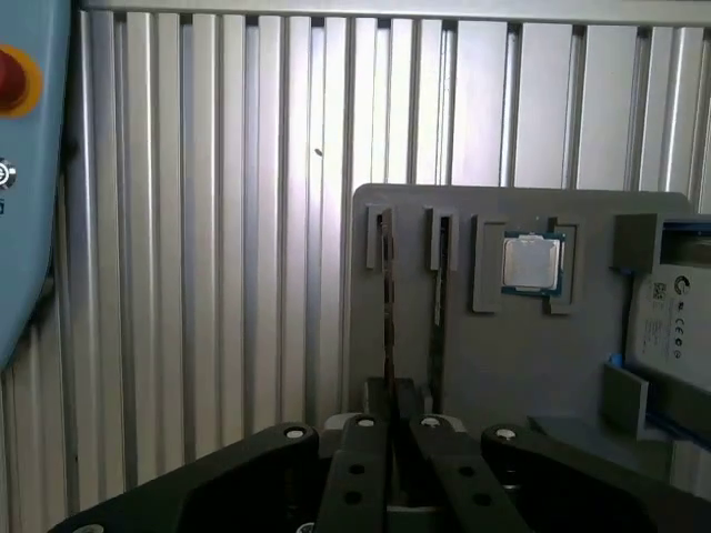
> Determine the physical width of the processor chip. Measure in centimeters. A rough figure will do.
Approximately 3 centimeters
> Could you work out the distance between the processor chip at [531, 272] and the grey parts tray at [524, 355] in centimeters? A rough figure will do.
Approximately 5 centimeters
> How far is the grey parts tray from me, looking through this camera in centimeters? A rough figure will do.
Approximately 27 centimeters
